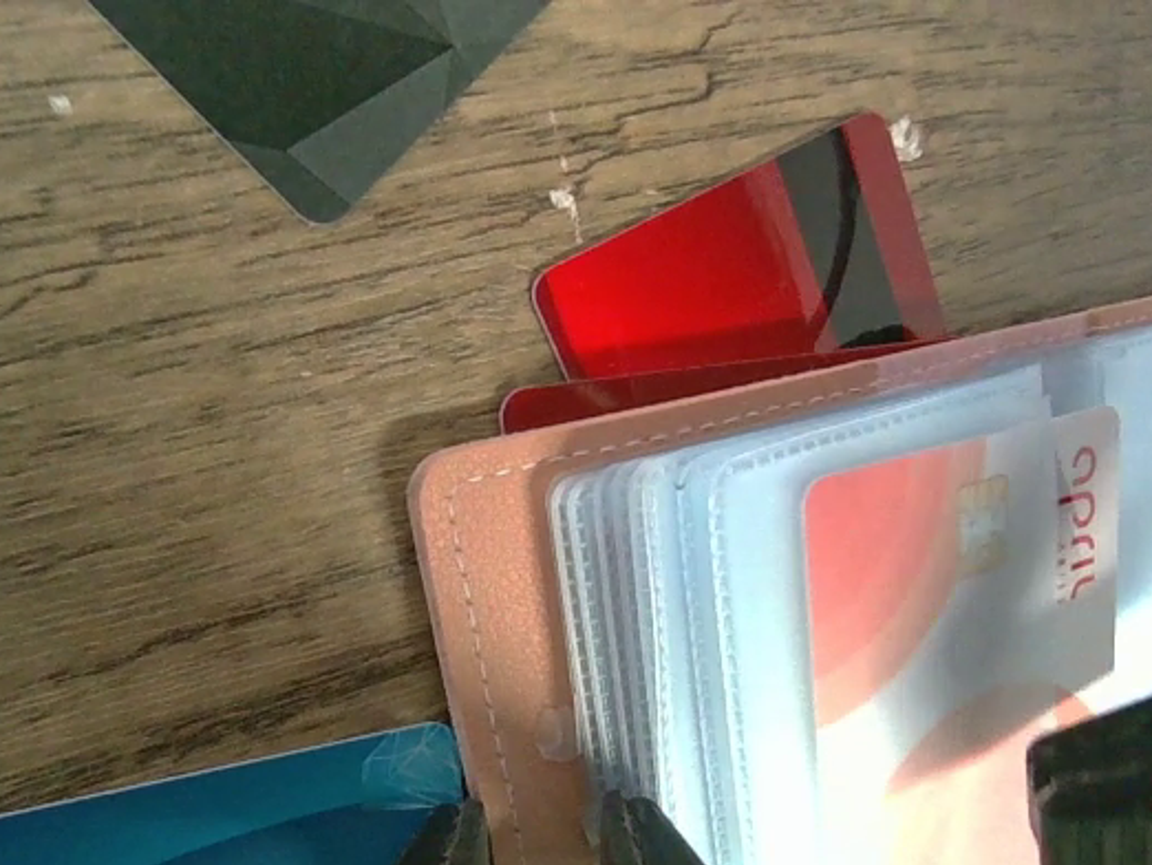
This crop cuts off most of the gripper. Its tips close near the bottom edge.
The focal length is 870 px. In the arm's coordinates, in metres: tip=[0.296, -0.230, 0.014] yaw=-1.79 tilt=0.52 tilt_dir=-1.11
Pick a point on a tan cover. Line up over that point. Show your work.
Tan cover: pixel (475, 495)
Spot straight below the gripper: (541, 846)
Error right in the image ≈ -0.007 m
Error up in the image ≈ 0.039 m
Image right, in the arm's axes = (cos(yaw), sin(yaw)) = (cos(-1.79), sin(-1.79)) = (-0.217, -0.976)
Image up, in the arm's axes = (-sin(yaw), cos(yaw)) = (0.976, -0.217)
Move = error right × image right + error up × image up = -0.007 × (-0.217, -0.976) + 0.039 × (0.976, -0.217) = (0.040, -0.002) m
Goal = tip + move = (0.296, -0.230) + (0.040, -0.002) = (0.336, -0.232) m
Distance to move = √(0.040² + (-0.002)²) = 0.040 m
Lined up before the move (within 0.02 m)? 0.040 ≥ 0.02, so no
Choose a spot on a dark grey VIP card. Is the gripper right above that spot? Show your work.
Dark grey VIP card: pixel (323, 89)
Spot straight below the gripper: (541, 846)
Error right in the image ≈ -0.020 m
Error up in the image ≈ 0.079 m
Image right, in the arm's axes = (cos(yaw), sin(yaw)) = (cos(-1.79), sin(-1.79)) = (-0.217, -0.976)
Image up, in the arm's axes = (-sin(yaw), cos(yaw)) = (0.976, -0.217)
Move = error right × image right + error up × image up = -0.020 × (-0.217, -0.976) + 0.079 × (0.976, -0.217) = (0.081, 0.002) m
Goal = tip + move = (0.296, -0.230) + (0.081, 0.002) = (0.377, -0.228) m
Distance to move = √(0.081² + 0.002²) = 0.081 m
Lined up (within 0.02 m)? 0.081 ≥ 0.02, so no
